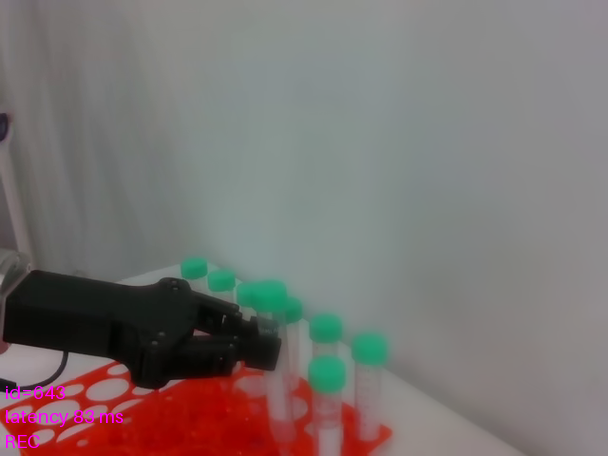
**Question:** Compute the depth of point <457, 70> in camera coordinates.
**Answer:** It's roughly 36.4 centimetres from the lens.

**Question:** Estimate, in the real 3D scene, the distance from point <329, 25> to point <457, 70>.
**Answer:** The distance is about 12.0 centimetres.

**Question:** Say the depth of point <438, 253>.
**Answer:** It's roughly 40.8 centimetres from the lens.

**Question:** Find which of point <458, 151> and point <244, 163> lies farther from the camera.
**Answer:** It would be point <244, 163>.

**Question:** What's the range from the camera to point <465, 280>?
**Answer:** The depth is 39.6 centimetres.

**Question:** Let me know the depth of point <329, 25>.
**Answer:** Approximately 43.8 centimetres.

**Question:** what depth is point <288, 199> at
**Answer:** Estimated at 52.3 centimetres.

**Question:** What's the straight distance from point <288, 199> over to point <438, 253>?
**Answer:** About 16.6 centimetres apart.

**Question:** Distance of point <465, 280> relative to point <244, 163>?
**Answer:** Around 25.8 centimetres, point to point.

